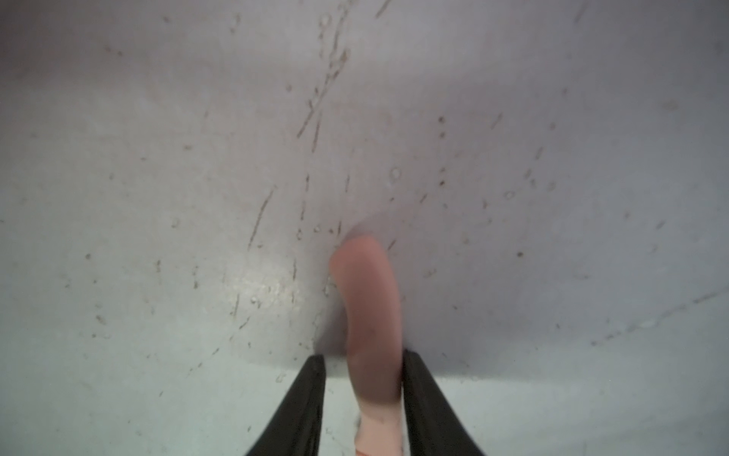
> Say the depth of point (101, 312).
The camera is 95 mm from point (101, 312).
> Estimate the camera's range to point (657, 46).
That's 63 mm.
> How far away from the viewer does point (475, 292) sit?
I'd estimate 86 mm.
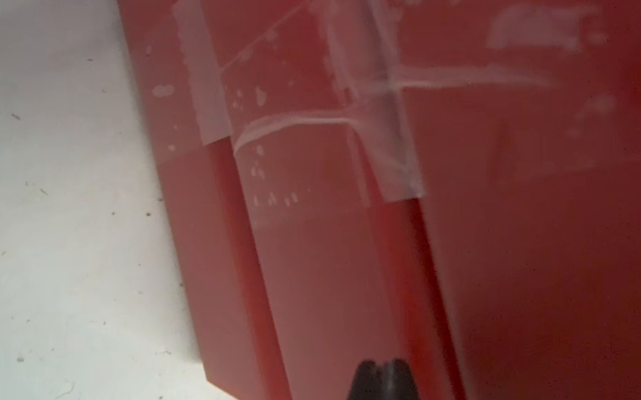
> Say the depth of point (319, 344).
The camera is 133 mm from point (319, 344).
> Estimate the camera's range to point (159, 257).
That's 221 mm.
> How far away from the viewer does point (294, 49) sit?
I'd estimate 110 mm.
